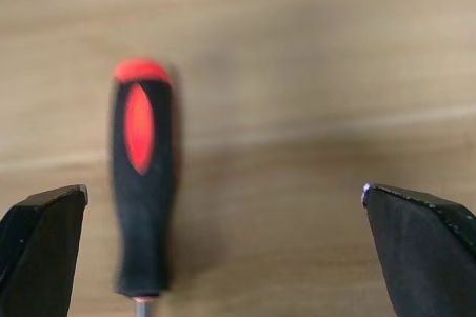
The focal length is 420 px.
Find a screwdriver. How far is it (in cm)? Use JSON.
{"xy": [142, 135], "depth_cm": 15.7}
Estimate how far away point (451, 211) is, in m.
0.076
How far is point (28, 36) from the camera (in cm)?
19.8
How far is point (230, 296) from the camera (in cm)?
14.7
